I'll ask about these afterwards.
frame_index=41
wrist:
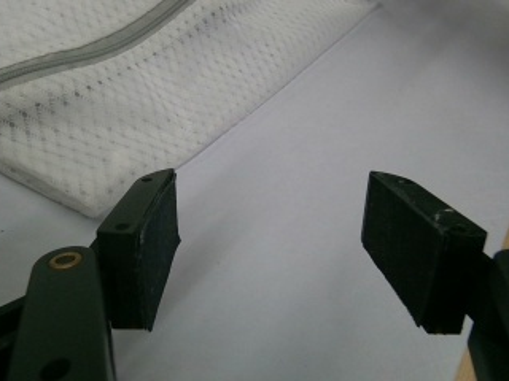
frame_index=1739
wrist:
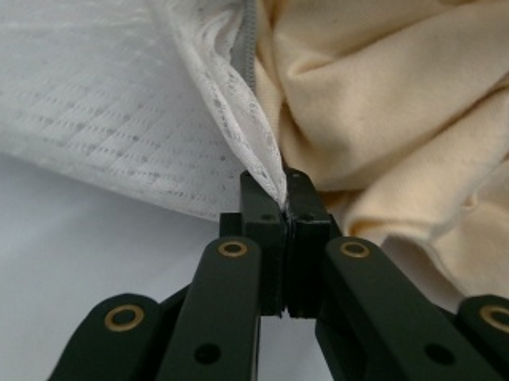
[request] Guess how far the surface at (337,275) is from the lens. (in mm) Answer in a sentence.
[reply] From the look of it, the surface at (337,275) is 68 mm from the camera.
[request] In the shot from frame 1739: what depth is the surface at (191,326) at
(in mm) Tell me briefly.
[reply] The depth at the surface at (191,326) is 53 mm.
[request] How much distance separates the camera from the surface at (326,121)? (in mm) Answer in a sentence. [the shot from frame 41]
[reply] From where the picture was taken, the surface at (326,121) is about 203 mm away.
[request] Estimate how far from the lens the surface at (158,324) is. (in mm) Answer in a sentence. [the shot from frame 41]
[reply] The camera is separated from the surface at (158,324) by 128 mm.
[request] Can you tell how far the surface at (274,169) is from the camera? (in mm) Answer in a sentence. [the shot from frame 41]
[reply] From the lens, the surface at (274,169) is about 177 mm away.
